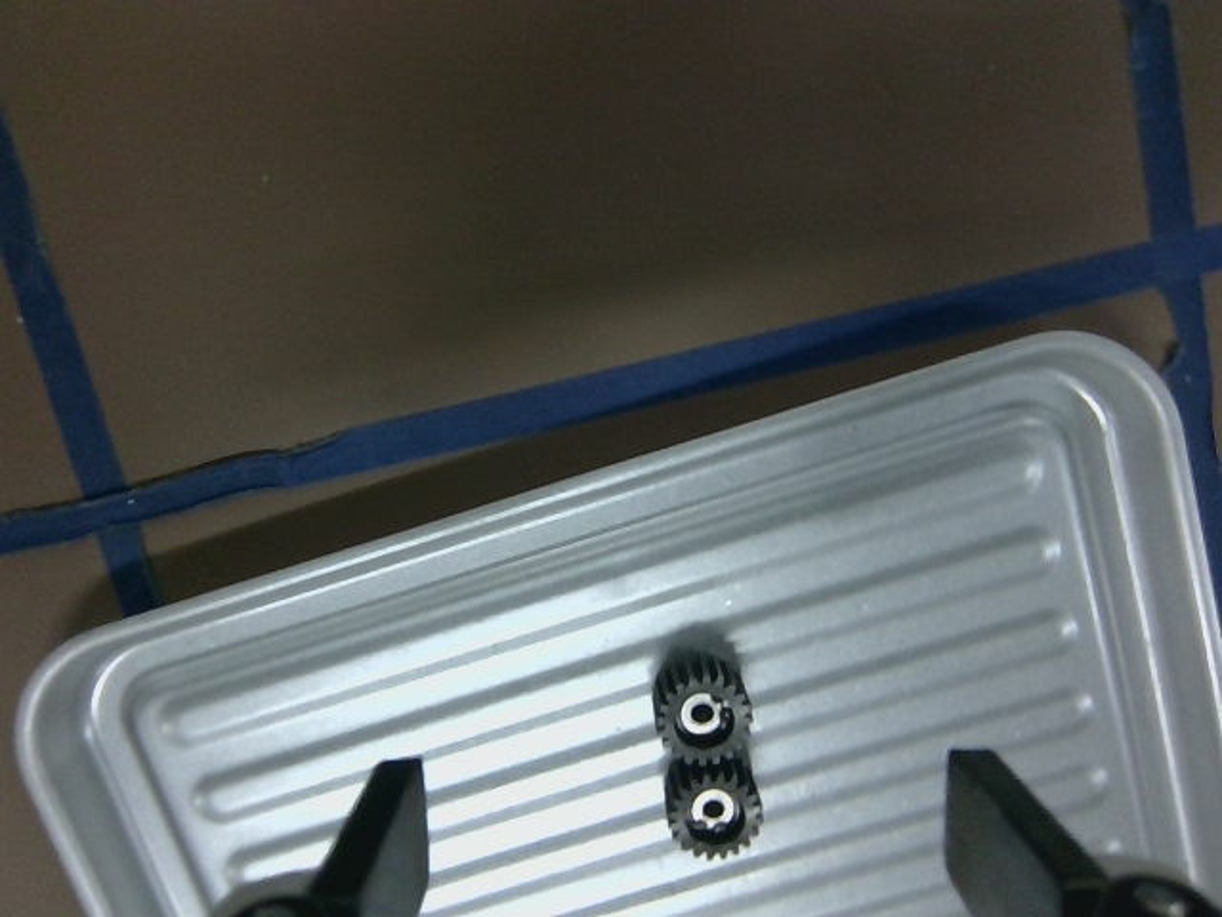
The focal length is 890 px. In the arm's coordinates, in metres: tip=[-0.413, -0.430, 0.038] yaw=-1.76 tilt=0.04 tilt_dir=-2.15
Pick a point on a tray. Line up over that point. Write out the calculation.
Tray: at (993, 575)
Where the gripper would land: (661, 696)
Gap right in the picture ≈ 0.077 m
Gap up in the picture ≈ 0.024 m
Picture right, in the arm's axes = (cos(yaw), sin(yaw)) = (cos(-1.76), sin(-1.76)) = (-0.188, -0.982)
Picture up, in the arm's axes = (-sin(yaw), cos(yaw)) = (0.982, -0.188)
Move = gap right × picture right + gap up × picture up = 0.077 × (-0.188, -0.982) + 0.024 × (0.982, -0.188) = (0.009, -0.080) m
Target = tip + move = (-0.413, -0.430) + (0.009, -0.080) = (-0.404, -0.510) m
Distance to move = √(0.009² + (-0.080)²) = 0.081 m
Lined up to begin with (within 0.02 m)? 0.081 ≥ 0.02, so no
